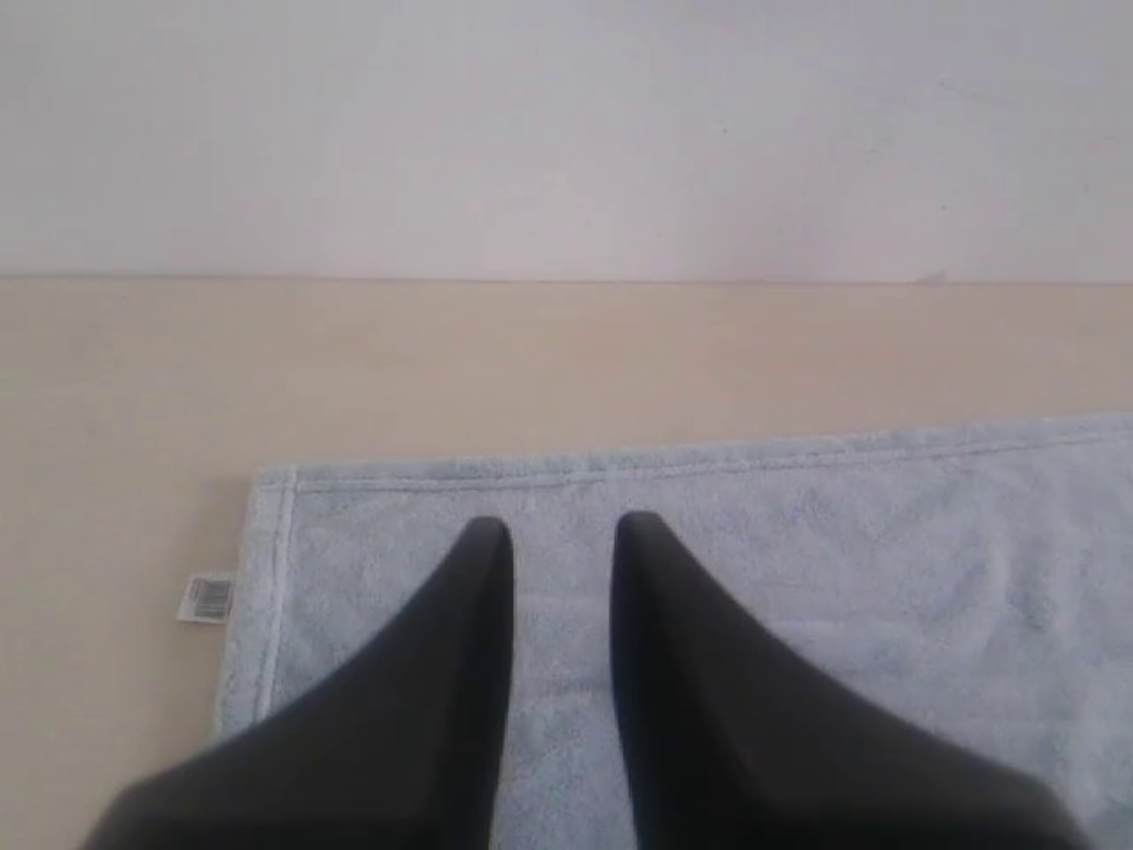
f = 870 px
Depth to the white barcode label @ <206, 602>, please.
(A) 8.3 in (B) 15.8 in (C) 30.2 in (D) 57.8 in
(B)
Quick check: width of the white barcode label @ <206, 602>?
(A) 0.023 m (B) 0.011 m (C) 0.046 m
(A)
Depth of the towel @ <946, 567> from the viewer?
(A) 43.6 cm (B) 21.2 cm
(A)
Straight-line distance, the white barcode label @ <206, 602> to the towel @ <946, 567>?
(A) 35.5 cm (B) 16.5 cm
(A)
